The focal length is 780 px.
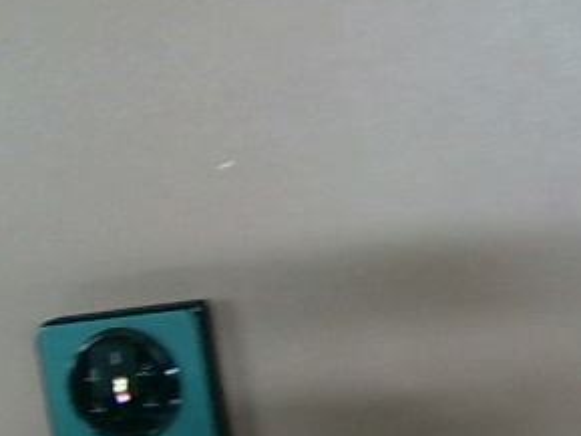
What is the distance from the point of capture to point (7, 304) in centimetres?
34.4

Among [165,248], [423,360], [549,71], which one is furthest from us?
[165,248]

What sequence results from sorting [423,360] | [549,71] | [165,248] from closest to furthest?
[549,71], [423,360], [165,248]

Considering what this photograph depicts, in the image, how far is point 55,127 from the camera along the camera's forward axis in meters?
0.331

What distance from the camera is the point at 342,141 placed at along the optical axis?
0.304 metres

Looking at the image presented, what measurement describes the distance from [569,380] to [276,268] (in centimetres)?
12.3

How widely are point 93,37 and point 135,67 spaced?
0.070 ft

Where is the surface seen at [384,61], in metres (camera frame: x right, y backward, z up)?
(0.037, -0.297, 0.060)

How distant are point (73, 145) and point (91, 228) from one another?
0.034m

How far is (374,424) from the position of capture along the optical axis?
311mm

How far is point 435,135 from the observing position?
295mm

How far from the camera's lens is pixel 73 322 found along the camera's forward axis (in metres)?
0.324

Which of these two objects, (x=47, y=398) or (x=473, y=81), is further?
(x=47, y=398)

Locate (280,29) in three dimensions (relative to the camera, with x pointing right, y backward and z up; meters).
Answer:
(-0.003, -0.306, 0.074)

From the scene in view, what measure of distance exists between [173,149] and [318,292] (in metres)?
0.081

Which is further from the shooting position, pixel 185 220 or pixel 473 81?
pixel 185 220

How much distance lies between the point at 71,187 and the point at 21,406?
0.317 feet

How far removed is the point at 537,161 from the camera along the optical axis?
28.7cm

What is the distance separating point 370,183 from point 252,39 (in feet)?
0.241

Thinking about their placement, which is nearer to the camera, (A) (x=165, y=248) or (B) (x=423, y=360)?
(B) (x=423, y=360)

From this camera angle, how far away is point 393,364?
307mm

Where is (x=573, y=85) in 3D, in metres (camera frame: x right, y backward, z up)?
(0.106, -0.281, 0.050)

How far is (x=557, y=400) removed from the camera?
0.293 meters
